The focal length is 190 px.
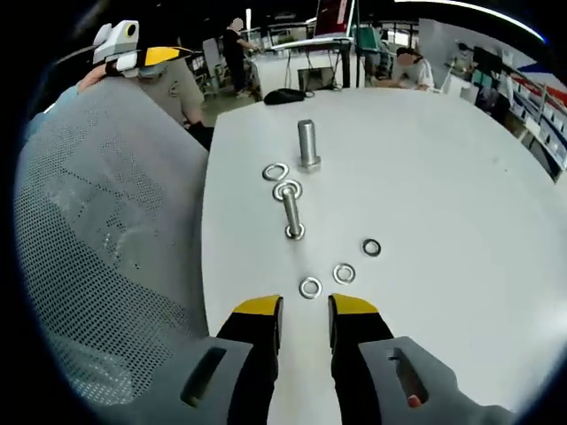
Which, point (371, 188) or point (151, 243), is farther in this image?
point (371, 188)

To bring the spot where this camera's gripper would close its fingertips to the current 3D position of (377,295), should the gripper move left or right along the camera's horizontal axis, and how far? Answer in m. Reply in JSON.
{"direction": "right", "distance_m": 0.057}

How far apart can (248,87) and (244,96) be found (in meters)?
0.200

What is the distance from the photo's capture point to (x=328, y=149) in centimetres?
27.0

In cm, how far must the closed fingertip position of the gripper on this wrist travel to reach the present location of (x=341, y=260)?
4.5

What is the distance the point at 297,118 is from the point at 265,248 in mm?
292

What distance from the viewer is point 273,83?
1659 millimetres

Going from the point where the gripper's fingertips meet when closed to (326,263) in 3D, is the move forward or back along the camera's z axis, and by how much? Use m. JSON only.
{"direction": "forward", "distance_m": 0.034}

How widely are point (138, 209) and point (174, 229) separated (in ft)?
0.192

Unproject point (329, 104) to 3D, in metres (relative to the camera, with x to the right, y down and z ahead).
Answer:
(0.076, -0.260, 0.395)

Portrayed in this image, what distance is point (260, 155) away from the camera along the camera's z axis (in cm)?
27.8

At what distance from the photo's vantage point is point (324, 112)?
0.364m

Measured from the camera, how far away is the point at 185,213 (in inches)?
9.29

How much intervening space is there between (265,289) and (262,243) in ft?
0.154

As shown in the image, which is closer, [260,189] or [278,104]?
[260,189]

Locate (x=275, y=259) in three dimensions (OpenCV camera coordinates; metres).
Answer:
(-0.021, 0.044, 0.168)

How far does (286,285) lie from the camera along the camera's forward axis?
0.499 ft

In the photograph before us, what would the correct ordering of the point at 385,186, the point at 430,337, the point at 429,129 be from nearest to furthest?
1. the point at 430,337
2. the point at 385,186
3. the point at 429,129

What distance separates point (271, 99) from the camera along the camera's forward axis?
419mm

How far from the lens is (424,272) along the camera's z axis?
0.464 ft

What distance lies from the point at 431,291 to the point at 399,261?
1.83 inches

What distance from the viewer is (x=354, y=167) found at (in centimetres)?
23.8

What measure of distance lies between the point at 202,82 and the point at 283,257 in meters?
5.120

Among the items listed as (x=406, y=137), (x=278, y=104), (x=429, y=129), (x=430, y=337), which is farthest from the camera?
(x=278, y=104)

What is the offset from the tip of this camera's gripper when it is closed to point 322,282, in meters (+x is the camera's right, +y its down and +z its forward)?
(0.010, 0.004, 0.023)

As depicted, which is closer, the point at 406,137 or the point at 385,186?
the point at 385,186

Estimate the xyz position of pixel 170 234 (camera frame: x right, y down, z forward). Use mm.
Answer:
(-159, 27, 194)
